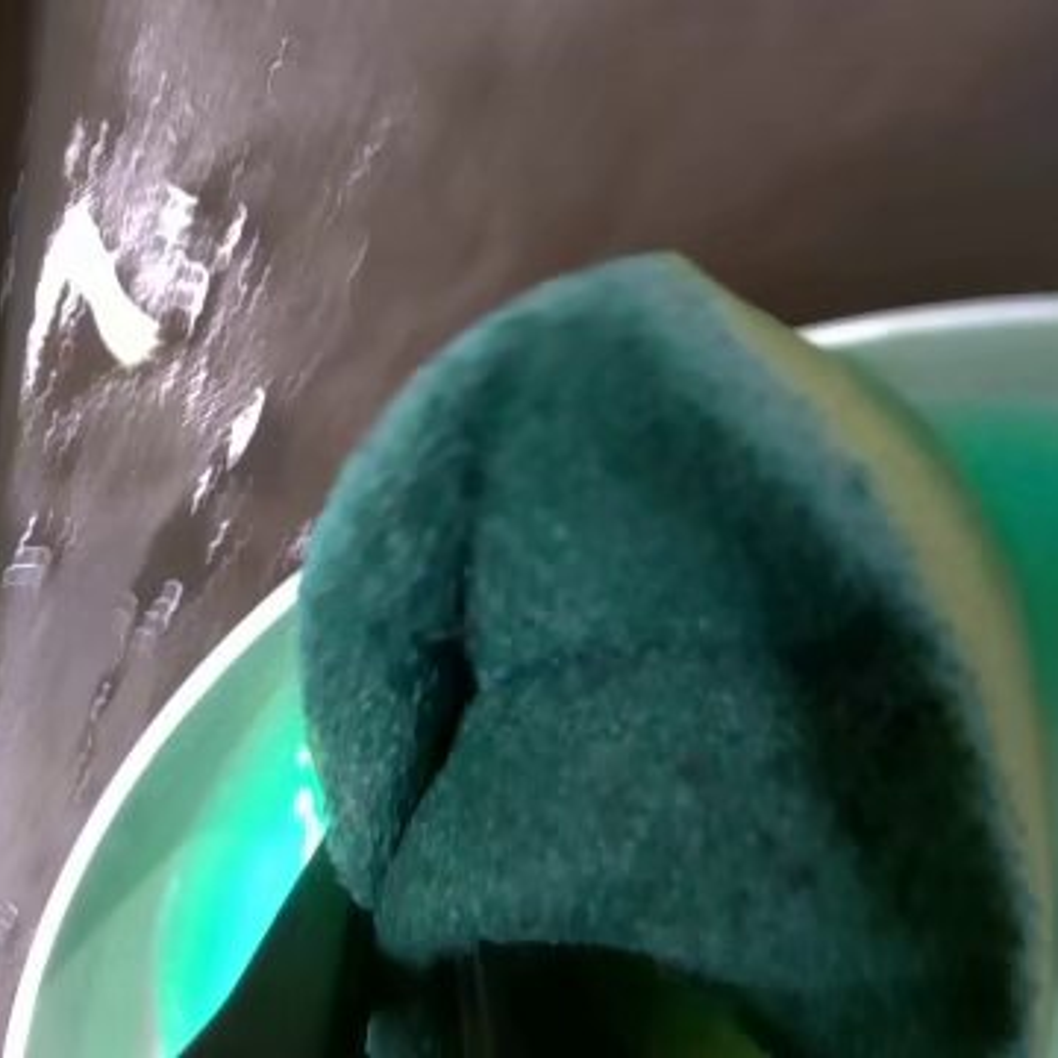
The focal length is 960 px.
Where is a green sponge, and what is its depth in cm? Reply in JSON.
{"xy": [674, 724], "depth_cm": 6.9}
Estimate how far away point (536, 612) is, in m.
0.070
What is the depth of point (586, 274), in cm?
9.1
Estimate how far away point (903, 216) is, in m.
0.087
